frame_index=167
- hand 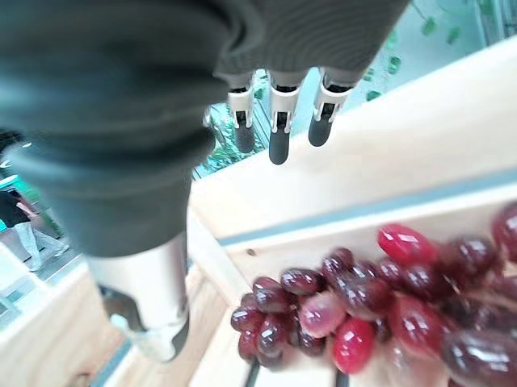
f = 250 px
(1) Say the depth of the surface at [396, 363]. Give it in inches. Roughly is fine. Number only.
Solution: 5
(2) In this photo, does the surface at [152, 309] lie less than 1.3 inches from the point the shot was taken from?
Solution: no
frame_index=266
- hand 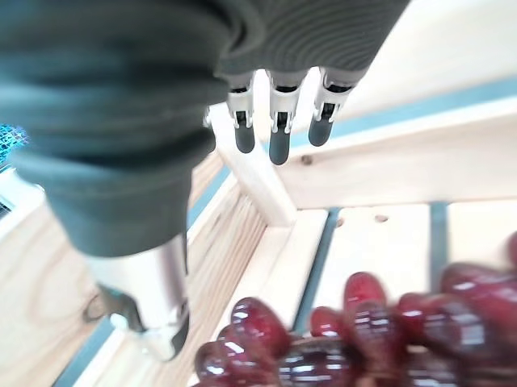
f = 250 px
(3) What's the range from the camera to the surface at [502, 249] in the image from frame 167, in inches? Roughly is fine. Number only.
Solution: 4
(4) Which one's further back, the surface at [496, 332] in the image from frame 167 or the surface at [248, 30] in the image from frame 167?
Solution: surface at [496, 332] in the image from frame 167
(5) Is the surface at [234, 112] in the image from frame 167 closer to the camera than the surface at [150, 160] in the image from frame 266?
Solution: no
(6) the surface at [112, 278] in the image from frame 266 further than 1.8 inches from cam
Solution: yes
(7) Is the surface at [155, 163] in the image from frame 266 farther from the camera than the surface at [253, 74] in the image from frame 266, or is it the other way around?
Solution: surface at [253, 74] in the image from frame 266
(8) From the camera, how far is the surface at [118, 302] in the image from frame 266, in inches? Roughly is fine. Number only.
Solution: 3
